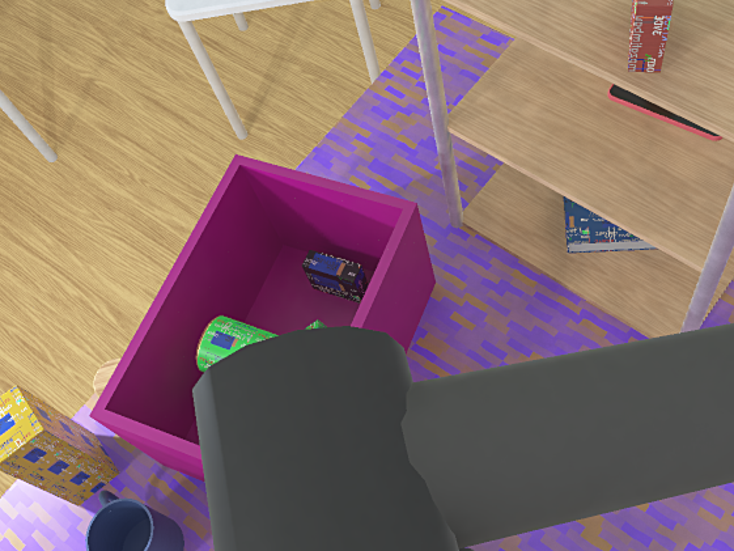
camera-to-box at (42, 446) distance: 104 cm
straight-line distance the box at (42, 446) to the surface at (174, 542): 21 cm
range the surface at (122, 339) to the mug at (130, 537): 95 cm
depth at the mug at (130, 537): 115 cm
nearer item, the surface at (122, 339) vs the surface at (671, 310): the surface at (671, 310)
